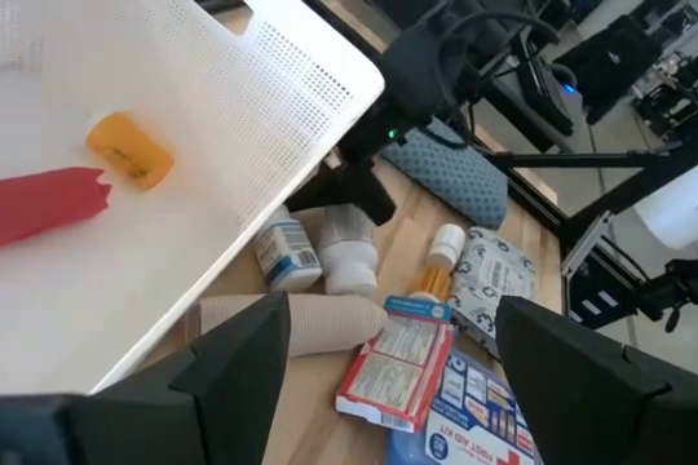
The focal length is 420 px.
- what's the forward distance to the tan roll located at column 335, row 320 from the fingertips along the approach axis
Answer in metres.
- Still 0.23 m.
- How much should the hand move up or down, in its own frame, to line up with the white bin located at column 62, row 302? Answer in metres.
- Move the gripper 0.09 m down.
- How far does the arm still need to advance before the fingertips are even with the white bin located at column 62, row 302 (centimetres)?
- The white bin located at column 62, row 302: 16 cm.
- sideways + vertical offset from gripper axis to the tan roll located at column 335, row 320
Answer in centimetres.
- Move 3 cm to the left and 14 cm down.
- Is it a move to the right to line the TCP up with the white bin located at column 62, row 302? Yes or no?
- No.
